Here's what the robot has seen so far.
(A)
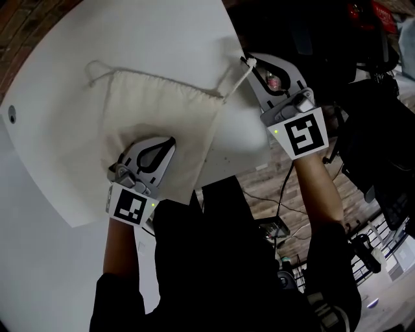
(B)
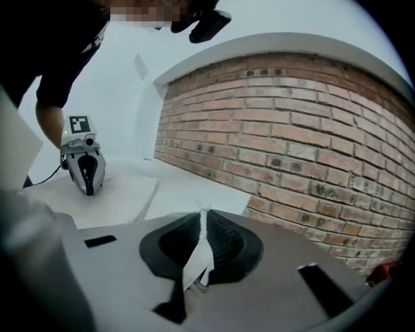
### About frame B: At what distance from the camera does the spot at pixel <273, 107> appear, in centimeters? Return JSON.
{"estimate_cm": 32}

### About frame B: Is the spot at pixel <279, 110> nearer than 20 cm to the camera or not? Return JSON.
{"estimate": false}

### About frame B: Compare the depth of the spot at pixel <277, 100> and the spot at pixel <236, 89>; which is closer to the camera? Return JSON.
{"estimate": "spot at pixel <277, 100>"}

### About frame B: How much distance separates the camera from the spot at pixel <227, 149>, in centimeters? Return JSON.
{"estimate_cm": 44}

